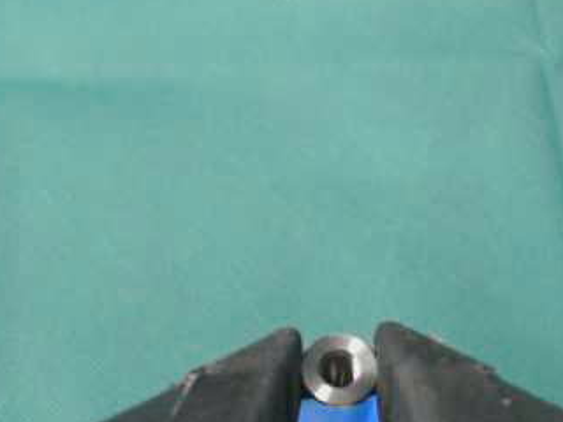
Prompt: What's the distance to point (451, 37) from the camera position?
1: 4.0 centimetres
2: 15.5 centimetres
3: 7.9 centimetres
4: 30.5 centimetres
Response: 4

Prompt: Give me the depth of point (549, 333).
1: 26.4 centimetres
2: 57.1 centimetres
Response: 1

Prompt: how far is it point (549, 333) to the shaft @ (340, 368)
1: 5.7 centimetres
2: 11.8 centimetres
3: 50.2 centimetres
4: 24.3 centimetres
Response: 2

Prompt: In terms of depth, which comes first from the camera: the shaft @ (340, 368) or point (180, 222)?
1: the shaft @ (340, 368)
2: point (180, 222)
Response: 1

Prompt: Report the point-to-point distance between point (530, 71) and point (180, 222).
1: 2.2 centimetres
2: 10.1 centimetres
3: 4.7 centimetres
Response: 2

Prompt: What's the depth of point (159, 224) in this frame?
1: 11.3 centimetres
2: 17.7 centimetres
3: 43.5 centimetres
4: 27.7 centimetres
Response: 4

Prompt: Estimate depth: point (453, 320).
1: 41.2 centimetres
2: 26.4 centimetres
Response: 2

Prompt: From this vantage point, how far off is point (530, 71)?
1: 30.1 centimetres
2: 18.2 centimetres
Response: 1

